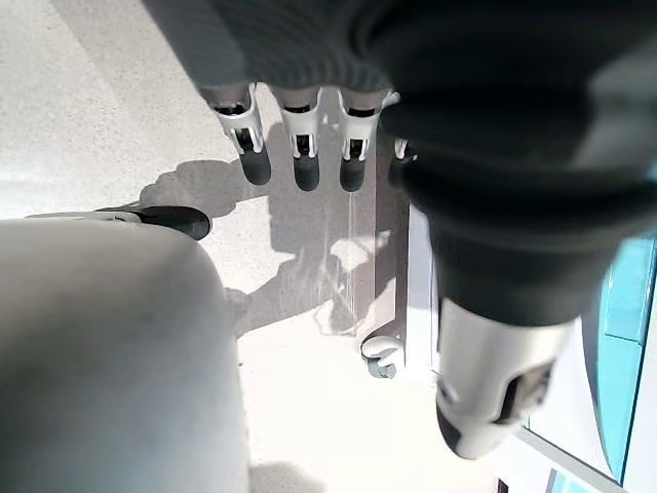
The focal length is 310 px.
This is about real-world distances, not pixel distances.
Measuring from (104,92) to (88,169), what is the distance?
0.137m

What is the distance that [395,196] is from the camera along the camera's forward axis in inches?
31.30

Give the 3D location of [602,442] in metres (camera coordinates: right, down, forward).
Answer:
(0.348, 0.211, 0.394)

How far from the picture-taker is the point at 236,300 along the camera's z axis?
2.343ft

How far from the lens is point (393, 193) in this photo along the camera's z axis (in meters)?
0.791

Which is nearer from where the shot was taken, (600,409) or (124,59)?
(600,409)

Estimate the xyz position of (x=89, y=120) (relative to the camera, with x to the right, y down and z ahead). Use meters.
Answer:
(-0.408, -0.266, 0.556)

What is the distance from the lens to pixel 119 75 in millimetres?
561

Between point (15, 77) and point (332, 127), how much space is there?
0.553 m

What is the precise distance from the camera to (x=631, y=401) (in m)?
0.360

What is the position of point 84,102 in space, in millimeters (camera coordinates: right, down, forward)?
(-412, -295, 549)

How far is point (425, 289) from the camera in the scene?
0.648 m

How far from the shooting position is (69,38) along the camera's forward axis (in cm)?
52.4

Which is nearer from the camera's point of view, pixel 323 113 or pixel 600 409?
pixel 600 409

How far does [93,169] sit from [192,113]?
0.206 m

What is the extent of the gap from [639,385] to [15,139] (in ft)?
3.063

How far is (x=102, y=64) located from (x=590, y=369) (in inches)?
34.46

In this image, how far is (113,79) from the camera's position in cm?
55.8

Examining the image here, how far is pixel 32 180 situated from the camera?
1.754 ft

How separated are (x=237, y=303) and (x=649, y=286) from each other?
665 millimetres
